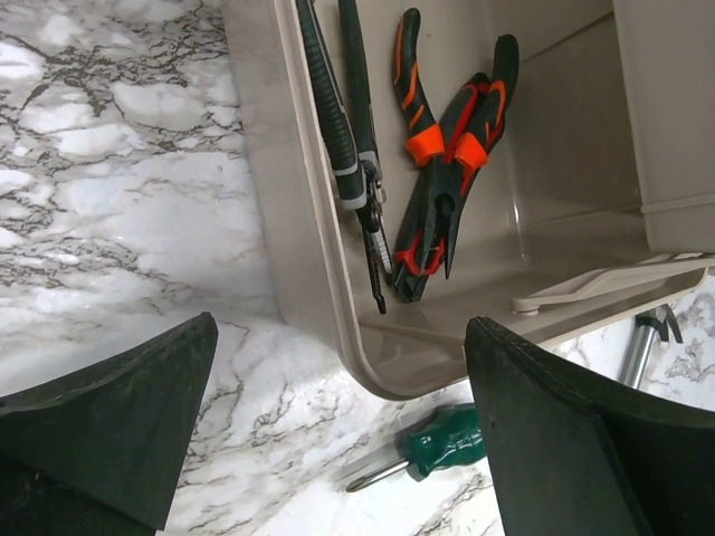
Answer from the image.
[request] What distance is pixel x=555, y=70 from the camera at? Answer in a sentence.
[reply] The depth of pixel x=555, y=70 is 0.270 m.
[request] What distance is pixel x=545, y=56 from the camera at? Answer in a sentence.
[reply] The depth of pixel x=545, y=56 is 0.273 m.
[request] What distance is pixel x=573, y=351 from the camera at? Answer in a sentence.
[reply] The depth of pixel x=573, y=351 is 0.341 m.
